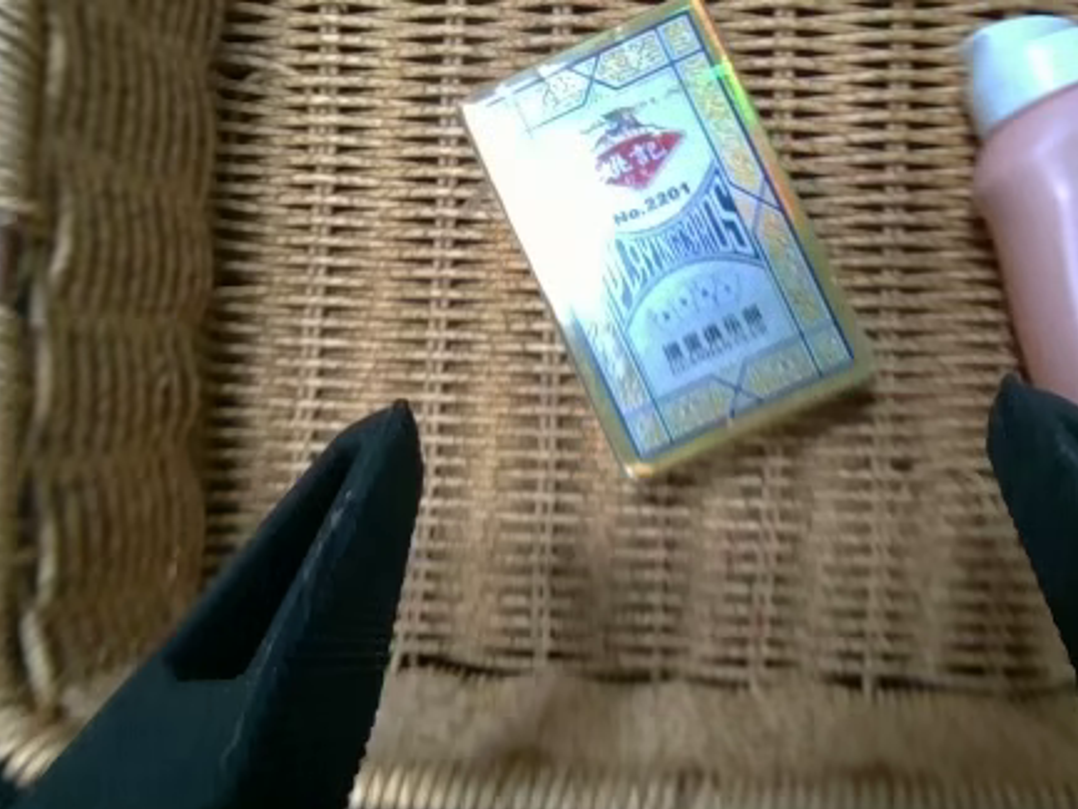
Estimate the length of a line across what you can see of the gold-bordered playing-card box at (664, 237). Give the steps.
Real span ≈ 9.9 cm
Edge pixels: (576, 48), (754, 427)
Apparent span = √((754 - 576)² + (427 - 48)²) = 419 px
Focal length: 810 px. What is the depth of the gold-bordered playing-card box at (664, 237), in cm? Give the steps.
Depth = focal length · real span / apparent span = 810 · 9.9 / 419 = 19.1 cm
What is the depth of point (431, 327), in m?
0.204
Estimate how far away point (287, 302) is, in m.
0.205
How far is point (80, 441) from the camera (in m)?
0.158
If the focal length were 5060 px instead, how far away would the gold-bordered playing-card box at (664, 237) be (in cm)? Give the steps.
Depth = focal length · real span / apparent span = 5060 · 9.9 / 419 = 119.6 cm
